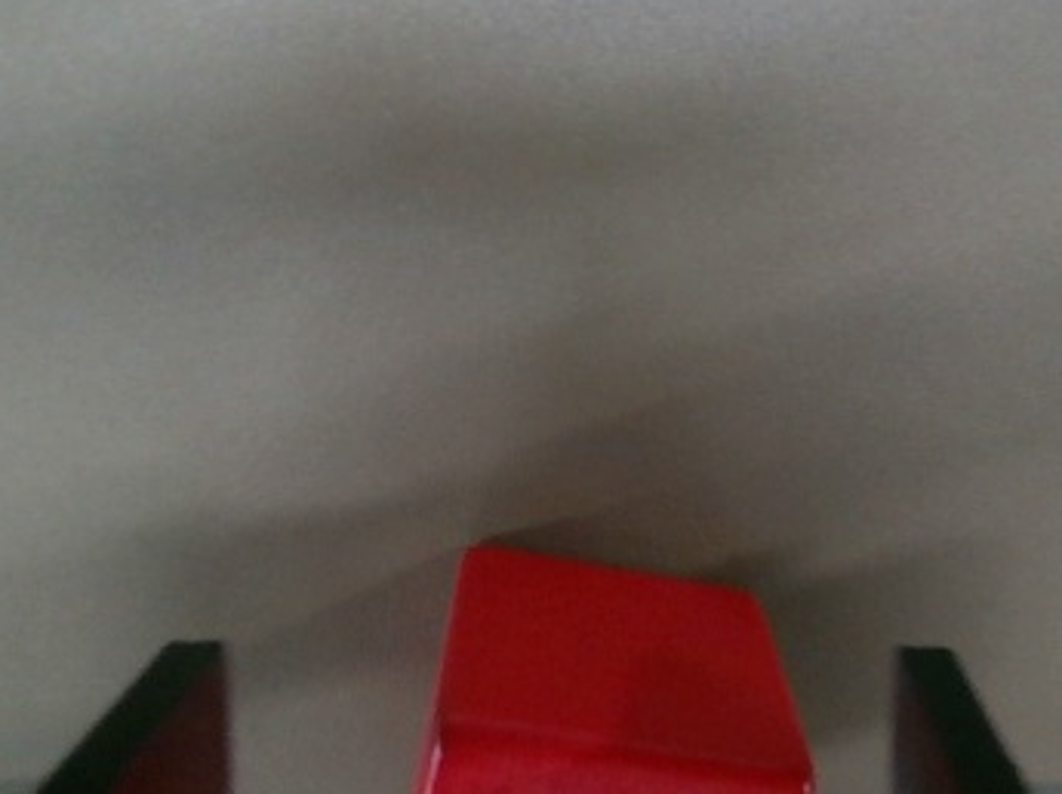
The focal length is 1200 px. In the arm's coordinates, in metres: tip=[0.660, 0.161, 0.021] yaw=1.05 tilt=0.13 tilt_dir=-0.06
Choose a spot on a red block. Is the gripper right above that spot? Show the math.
Red block: pixel (607, 758)
Going straight down, the gripper lands at: (562, 679)
Gap right in the picture: about 0.006 m
Gap up in the picture: about 0.000 m
Picture right, in the arm's axes = (cos(yaw), sin(yaw)) = (cos(1.05), sin(1.05)) = (0.498, 0.867)
Picture up, in the arm's axes = (-sin(yaw), cos(yaw)) = (-0.867, 0.498)
Move = gap right * picture right + gap up * picture up = 0.006 * (0.498, 0.867) + 0.000 * (-0.867, 0.498) = (0.003, 0.005) m
Target = tip + move = (0.660, 0.161) + (0.003, 0.005) = (0.663, 0.166) m
Length of the move = sqrt(0.003^2 + 0.005^2) = 0.006 m
Lined up (within 0.02 m)? 0.006 < 0.02, so yes
